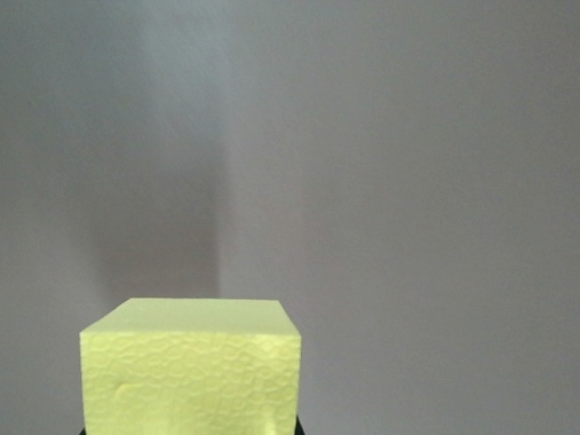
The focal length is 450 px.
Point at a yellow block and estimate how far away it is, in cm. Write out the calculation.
Position in the image: (191, 380)
Opposite edges: (84, 417), (295, 421)
Size in pixels = √((295 − 84)² + (421 − 417)²) = 211 px
Real size ≈ 6.0 cm
Distance from the camera = focal length × real size ÷ size in pixels = 450 × 6.0 ÷ 211 = 12.8 cm
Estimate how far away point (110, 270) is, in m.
0.251
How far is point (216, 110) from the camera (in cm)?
24.8
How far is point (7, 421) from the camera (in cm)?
25.4
